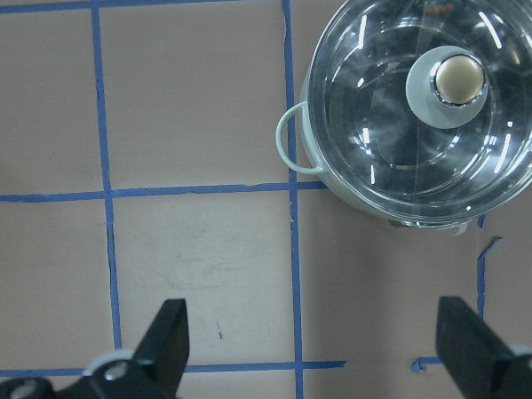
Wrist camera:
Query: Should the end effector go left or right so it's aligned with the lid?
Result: right
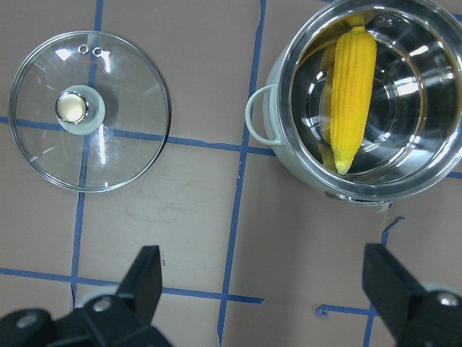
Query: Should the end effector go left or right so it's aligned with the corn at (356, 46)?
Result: right
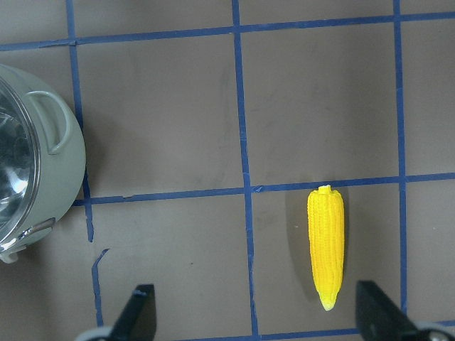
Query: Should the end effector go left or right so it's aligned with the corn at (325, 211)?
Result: right
